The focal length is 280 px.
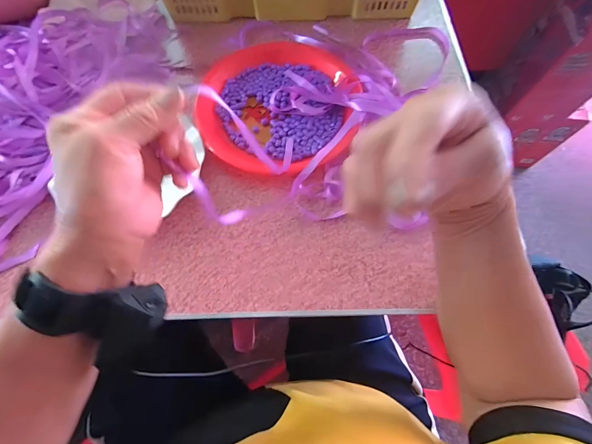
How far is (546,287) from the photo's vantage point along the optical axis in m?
0.585

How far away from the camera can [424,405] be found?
40.5cm

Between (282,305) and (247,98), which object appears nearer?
(282,305)

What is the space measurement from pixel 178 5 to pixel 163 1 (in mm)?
24

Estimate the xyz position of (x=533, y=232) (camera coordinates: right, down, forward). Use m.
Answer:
(0.879, 0.037, 1.055)

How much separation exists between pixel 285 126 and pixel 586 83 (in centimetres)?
96.1

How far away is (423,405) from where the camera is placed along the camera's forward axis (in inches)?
15.93

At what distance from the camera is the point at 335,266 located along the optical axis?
33.1 centimetres

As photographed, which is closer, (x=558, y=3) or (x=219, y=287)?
(x=219, y=287)

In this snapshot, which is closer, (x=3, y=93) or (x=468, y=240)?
(x=468, y=240)

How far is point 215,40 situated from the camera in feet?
1.582

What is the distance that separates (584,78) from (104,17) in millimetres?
1175

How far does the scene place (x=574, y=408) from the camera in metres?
0.250

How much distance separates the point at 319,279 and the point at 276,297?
5.3cm

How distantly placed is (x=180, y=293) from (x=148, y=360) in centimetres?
18.1

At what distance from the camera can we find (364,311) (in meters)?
0.314

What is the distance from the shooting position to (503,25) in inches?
34.89

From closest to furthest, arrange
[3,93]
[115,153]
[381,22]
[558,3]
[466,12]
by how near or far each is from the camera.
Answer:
1. [115,153]
2. [3,93]
3. [381,22]
4. [558,3]
5. [466,12]

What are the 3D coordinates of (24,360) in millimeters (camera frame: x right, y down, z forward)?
(-180, 92, 189)

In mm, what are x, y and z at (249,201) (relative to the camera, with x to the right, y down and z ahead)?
(-59, -26, 364)

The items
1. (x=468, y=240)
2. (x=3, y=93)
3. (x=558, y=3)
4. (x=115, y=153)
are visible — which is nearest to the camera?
(x=115, y=153)

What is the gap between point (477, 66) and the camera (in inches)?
38.39
